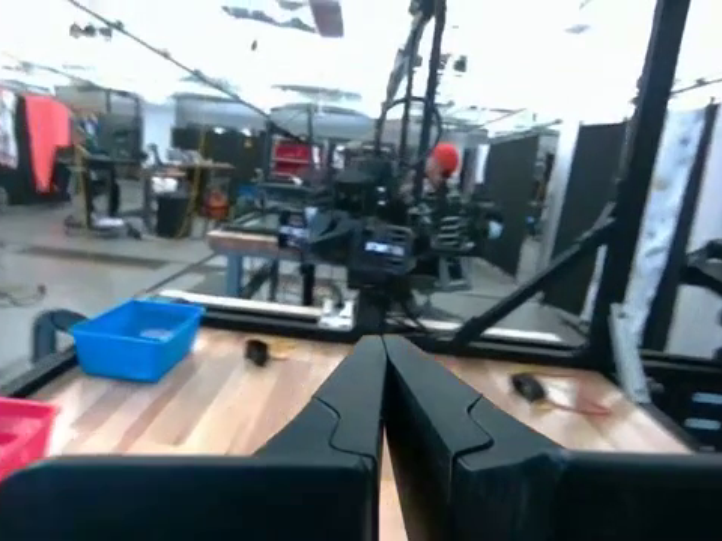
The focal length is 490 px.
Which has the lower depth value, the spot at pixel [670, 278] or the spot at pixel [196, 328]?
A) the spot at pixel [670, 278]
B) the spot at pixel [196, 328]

B

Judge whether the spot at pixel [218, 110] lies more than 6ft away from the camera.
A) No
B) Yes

B

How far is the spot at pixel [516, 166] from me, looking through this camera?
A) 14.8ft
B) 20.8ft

A

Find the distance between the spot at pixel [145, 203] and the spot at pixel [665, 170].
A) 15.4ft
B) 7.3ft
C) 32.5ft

A

